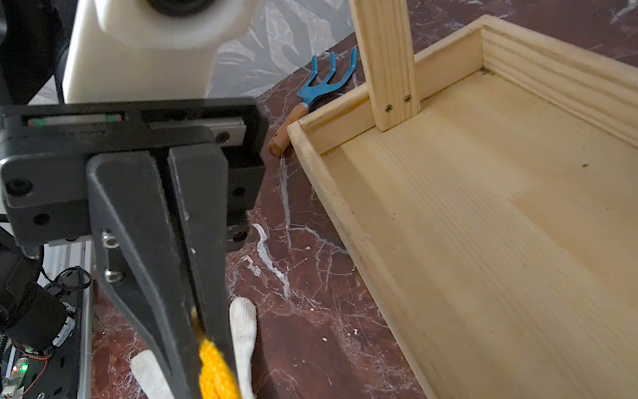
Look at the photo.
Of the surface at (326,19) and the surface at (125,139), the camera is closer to the surface at (125,139).
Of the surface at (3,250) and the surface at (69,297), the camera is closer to the surface at (3,250).
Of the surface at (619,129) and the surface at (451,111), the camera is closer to the surface at (619,129).
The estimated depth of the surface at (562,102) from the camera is 405 mm.
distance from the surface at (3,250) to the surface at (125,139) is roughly 347 mm
